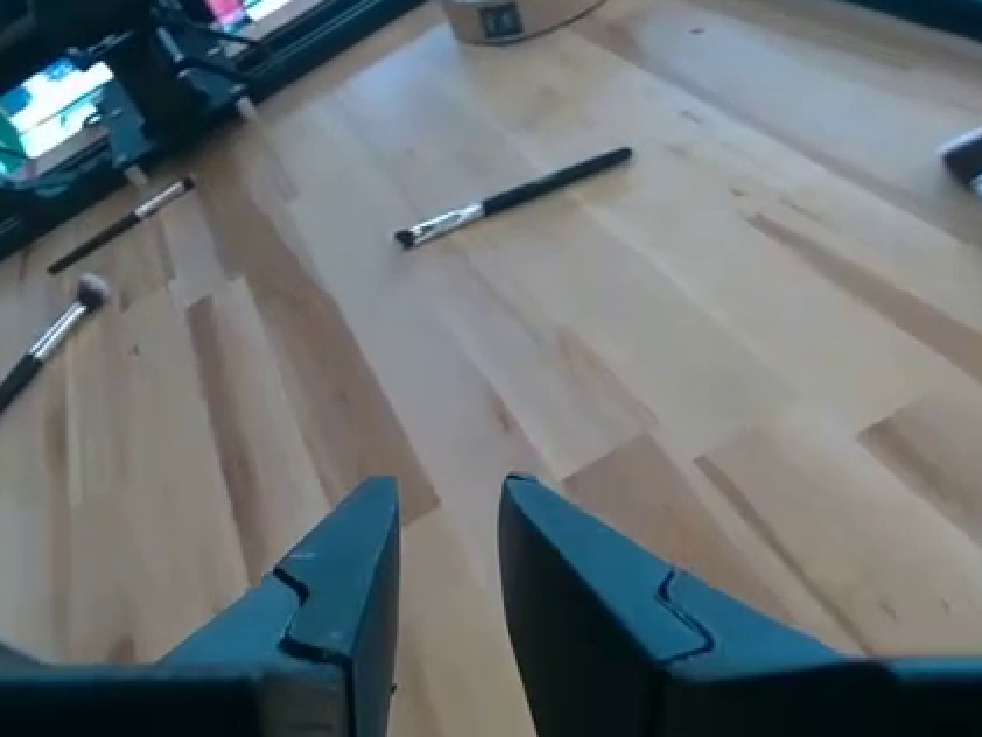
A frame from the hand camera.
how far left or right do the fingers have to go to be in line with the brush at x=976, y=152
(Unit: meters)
0.216 metres to the right.
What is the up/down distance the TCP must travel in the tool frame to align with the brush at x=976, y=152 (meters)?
0.034 metres up.
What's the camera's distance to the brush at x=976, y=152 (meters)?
0.290 metres.
